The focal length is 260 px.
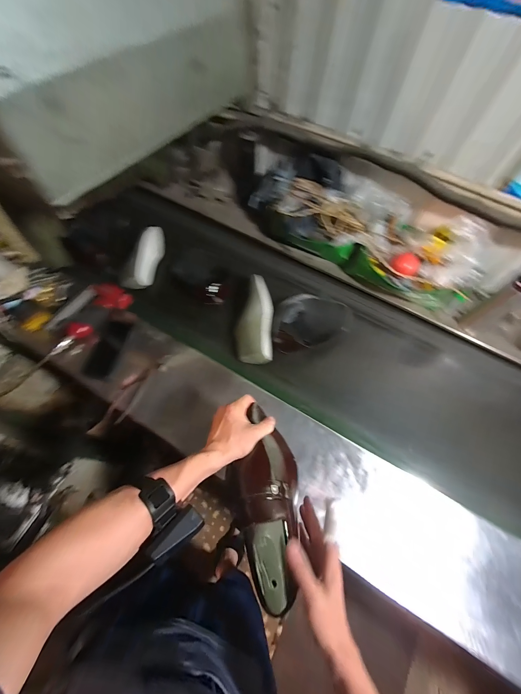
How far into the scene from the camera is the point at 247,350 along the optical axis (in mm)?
697

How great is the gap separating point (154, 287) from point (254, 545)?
0.752 meters

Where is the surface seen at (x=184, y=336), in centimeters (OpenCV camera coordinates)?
(-25.3, -3.4, 86.7)

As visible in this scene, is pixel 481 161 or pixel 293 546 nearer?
pixel 293 546

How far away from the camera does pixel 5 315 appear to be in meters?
0.742

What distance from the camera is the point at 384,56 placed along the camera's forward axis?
594mm

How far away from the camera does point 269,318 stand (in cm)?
74.5

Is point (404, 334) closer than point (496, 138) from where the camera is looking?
No

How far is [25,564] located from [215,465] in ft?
0.715

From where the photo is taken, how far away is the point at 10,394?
990mm

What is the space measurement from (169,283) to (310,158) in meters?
0.594

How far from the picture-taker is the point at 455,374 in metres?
1.015

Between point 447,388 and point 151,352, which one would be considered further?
point 447,388

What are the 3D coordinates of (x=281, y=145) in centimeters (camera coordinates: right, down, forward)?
(7.0, -67.2, 86.6)

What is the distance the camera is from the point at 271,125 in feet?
2.700

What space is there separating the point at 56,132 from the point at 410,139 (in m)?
0.776

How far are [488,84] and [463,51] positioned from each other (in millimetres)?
87

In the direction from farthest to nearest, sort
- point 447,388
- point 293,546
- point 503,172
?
point 447,388
point 503,172
point 293,546

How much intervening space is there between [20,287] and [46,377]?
17.69 inches

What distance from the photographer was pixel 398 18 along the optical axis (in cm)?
54.0

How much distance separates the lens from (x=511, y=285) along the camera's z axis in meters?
0.693

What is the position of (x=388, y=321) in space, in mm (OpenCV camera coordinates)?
(442, -87, 896)

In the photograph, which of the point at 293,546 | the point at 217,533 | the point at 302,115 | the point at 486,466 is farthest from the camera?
the point at 217,533
